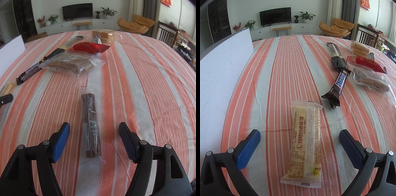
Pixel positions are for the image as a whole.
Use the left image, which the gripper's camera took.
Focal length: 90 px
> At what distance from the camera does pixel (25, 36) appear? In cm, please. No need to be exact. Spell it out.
one hundred ninety-two centimetres
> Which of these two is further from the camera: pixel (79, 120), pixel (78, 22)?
pixel (78, 22)
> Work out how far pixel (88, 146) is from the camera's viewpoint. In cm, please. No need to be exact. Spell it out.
nine centimetres
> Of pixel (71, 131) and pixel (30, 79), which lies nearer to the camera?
pixel (71, 131)
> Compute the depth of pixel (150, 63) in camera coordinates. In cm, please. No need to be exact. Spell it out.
twenty-three centimetres
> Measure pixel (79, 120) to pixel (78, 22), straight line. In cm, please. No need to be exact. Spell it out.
two hundred eighty-three centimetres
